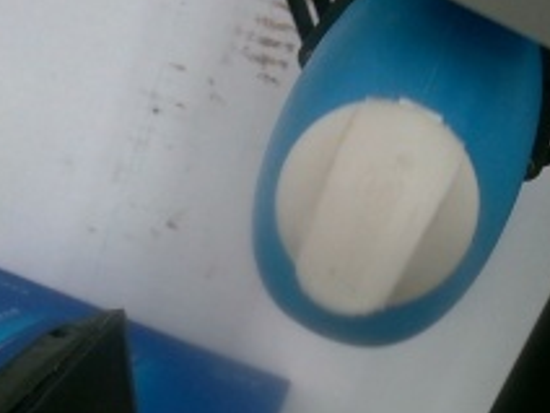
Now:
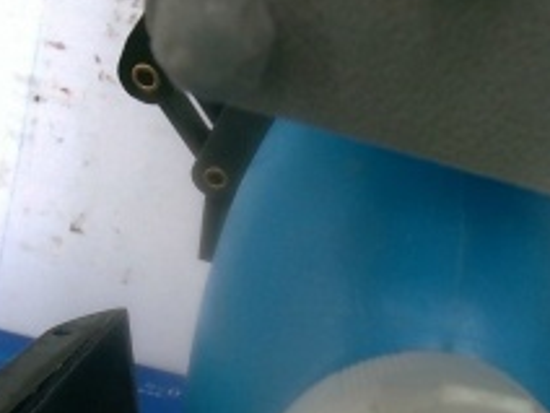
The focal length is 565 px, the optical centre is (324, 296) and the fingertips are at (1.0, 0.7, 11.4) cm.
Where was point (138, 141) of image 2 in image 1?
[234, 153]
